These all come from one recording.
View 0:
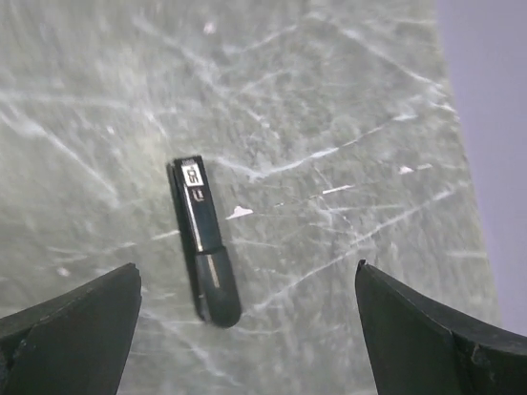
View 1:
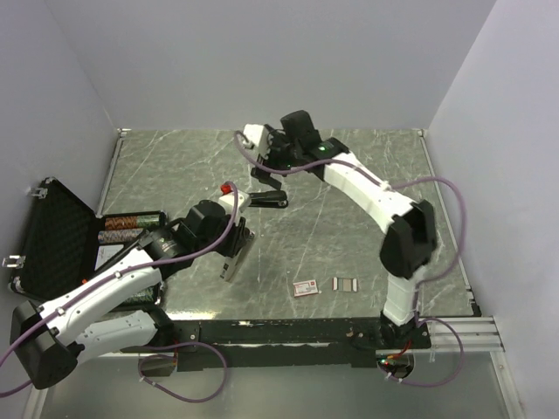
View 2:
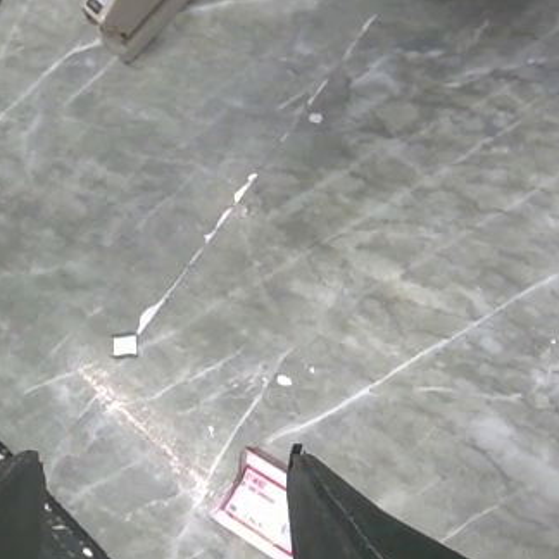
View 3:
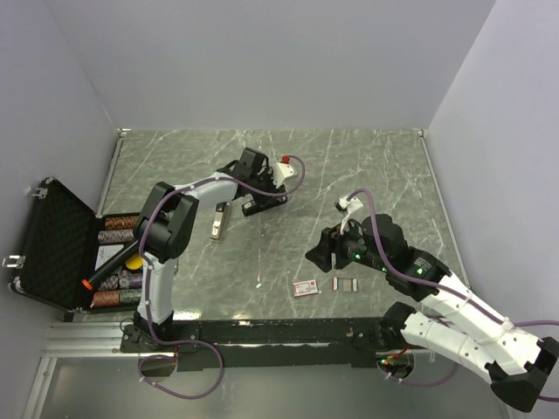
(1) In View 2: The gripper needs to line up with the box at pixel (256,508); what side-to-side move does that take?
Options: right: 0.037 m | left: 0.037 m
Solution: right: 0.037 m
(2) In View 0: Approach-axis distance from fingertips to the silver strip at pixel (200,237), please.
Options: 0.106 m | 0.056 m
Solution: 0.106 m
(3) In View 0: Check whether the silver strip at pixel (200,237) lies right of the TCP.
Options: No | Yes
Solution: No
